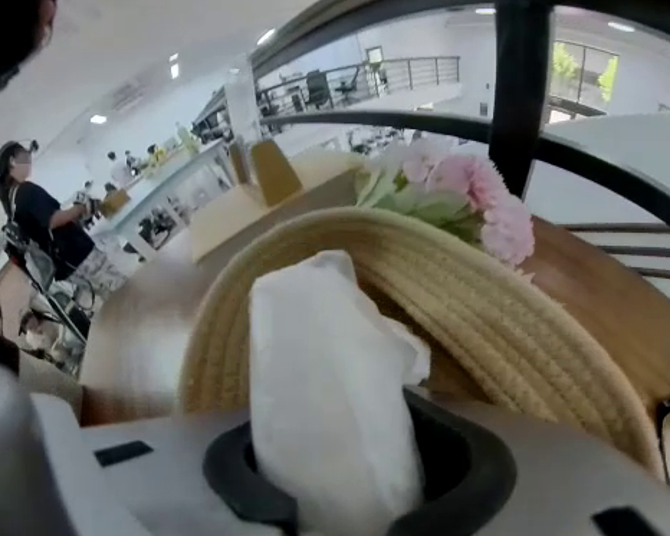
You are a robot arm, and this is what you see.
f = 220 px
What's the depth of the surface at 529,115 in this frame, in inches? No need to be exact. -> 6 inches.
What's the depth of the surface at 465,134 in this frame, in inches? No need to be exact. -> 9 inches.
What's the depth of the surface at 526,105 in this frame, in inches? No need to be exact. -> 6 inches.
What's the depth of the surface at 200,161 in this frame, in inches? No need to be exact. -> 42 inches.
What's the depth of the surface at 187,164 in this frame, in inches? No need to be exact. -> 40 inches.
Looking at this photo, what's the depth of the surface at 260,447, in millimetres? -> 66 millimetres.
